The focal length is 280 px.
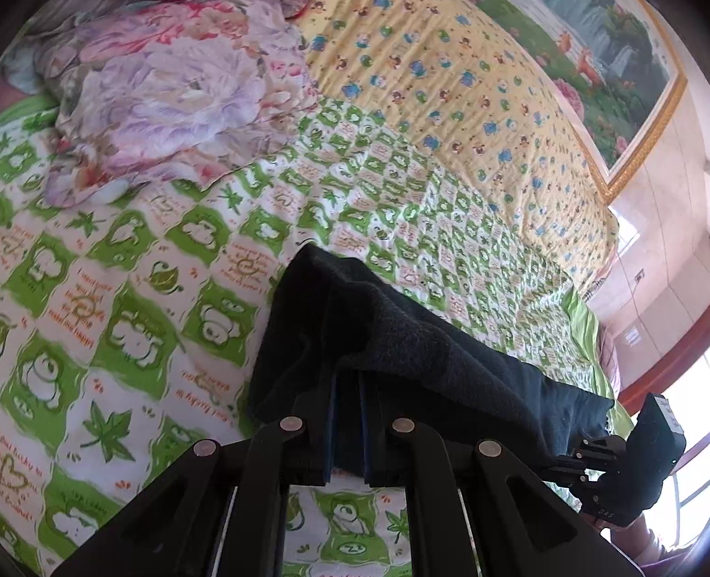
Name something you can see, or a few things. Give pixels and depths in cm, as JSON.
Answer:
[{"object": "green frog-print sheet", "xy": [124, 283], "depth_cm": 10.9}]

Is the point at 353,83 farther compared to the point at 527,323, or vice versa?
the point at 527,323

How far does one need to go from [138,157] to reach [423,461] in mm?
243

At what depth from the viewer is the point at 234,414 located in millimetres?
114

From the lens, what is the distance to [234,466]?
0.199ft

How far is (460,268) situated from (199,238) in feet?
1.184

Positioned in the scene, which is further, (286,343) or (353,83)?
(353,83)

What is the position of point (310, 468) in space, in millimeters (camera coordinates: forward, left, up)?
(60, 11, -45)

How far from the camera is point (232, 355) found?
13.4 cm

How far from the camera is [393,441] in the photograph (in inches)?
2.82

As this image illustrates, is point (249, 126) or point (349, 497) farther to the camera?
point (249, 126)

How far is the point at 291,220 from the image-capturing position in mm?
238

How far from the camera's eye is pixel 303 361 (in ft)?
0.419

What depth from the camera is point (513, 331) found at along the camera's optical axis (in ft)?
1.310

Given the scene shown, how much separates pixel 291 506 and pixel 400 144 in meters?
0.573

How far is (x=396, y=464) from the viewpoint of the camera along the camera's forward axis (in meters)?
0.064

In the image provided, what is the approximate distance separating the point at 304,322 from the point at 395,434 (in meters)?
0.080

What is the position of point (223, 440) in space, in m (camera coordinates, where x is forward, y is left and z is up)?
(0.102, 0.058, -0.067)
